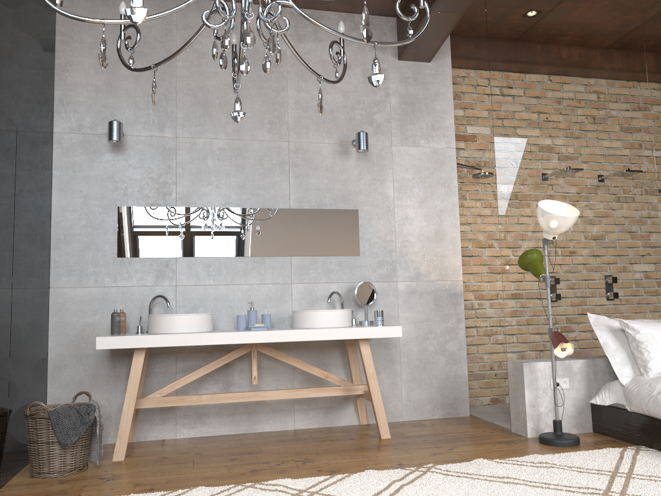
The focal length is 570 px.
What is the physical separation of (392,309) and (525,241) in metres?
1.15

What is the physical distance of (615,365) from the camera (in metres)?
3.79

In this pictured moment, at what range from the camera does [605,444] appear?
11.8 feet

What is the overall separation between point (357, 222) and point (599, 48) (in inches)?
93.8

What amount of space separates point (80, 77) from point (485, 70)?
142 inches

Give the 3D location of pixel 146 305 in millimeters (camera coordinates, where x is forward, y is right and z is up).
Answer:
(4184, -1342, -418)

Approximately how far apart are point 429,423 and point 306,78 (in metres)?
2.90

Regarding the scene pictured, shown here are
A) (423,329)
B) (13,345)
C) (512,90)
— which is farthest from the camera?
(423,329)

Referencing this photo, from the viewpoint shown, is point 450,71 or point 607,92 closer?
point 607,92

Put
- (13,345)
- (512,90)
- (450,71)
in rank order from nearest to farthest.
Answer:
(13,345) < (512,90) < (450,71)

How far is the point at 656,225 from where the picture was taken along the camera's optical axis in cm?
451

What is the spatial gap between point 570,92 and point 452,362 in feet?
7.64

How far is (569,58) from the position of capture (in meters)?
4.50

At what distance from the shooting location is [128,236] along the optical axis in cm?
420

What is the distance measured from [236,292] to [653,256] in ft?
10.7

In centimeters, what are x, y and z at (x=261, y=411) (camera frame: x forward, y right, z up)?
(429, -52, -122)

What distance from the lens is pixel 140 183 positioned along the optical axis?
4268mm

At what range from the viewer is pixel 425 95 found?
488 cm

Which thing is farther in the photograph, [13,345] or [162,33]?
[162,33]

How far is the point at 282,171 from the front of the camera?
4.53 metres

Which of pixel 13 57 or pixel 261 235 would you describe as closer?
pixel 13 57

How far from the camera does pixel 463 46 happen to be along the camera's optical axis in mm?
5266

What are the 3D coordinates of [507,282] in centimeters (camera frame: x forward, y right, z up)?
(416, 128, -25)
